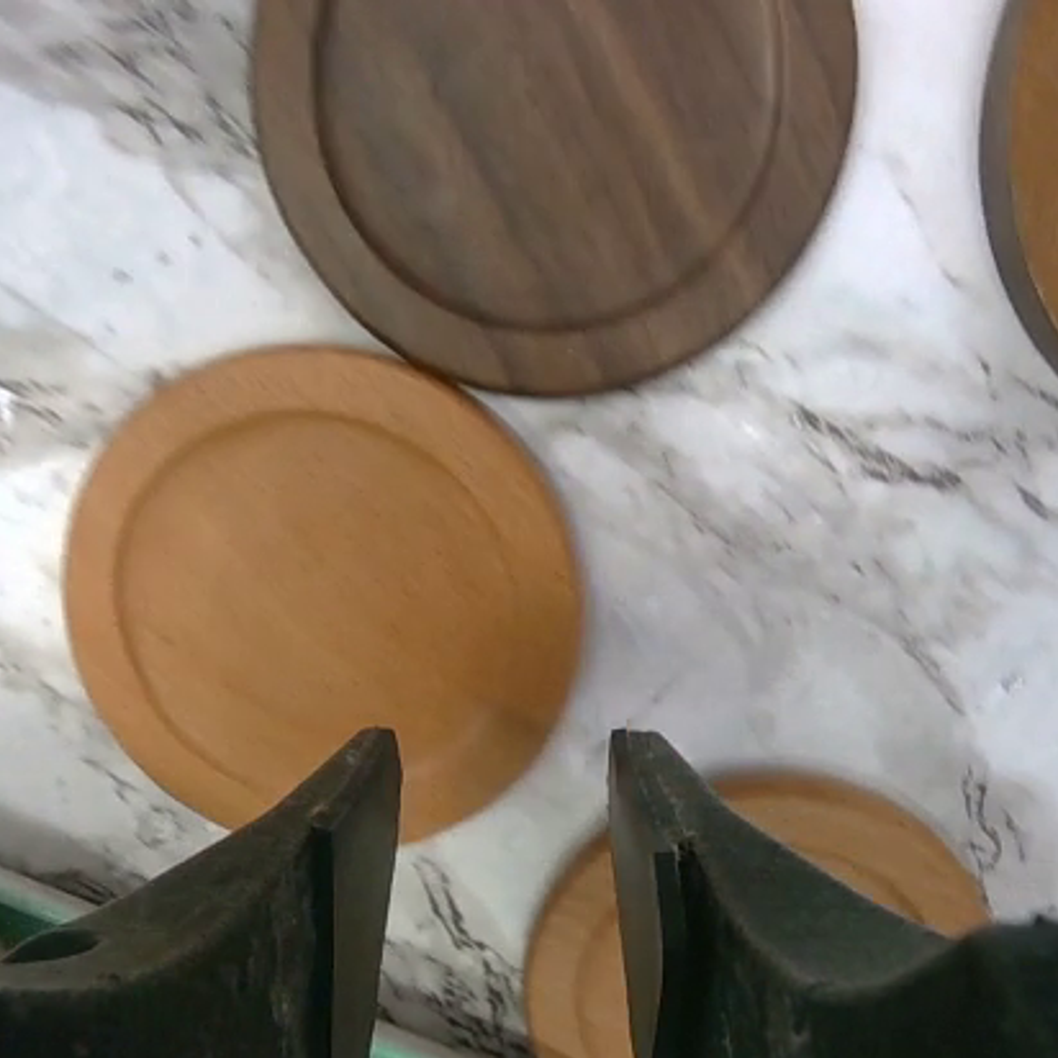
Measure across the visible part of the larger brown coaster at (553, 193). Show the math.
Actual size: about 8.4 cm
Edges: (278, 196), (828, 196)
Size in the image = 828 - 278 = 550 px
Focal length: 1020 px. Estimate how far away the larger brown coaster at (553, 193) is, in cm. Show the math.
Distance from the camera = focal length * actual size / size in the image = 1020 * 8.4 / 550 = 15.6 cm
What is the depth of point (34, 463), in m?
0.17
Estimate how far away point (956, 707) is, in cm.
18.1
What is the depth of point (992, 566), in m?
0.17
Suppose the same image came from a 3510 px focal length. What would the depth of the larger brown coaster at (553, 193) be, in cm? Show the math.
Distance from the camera = focal length * actual size / size in the image = 3510 * 8.4 / 550 = 53.6 cm
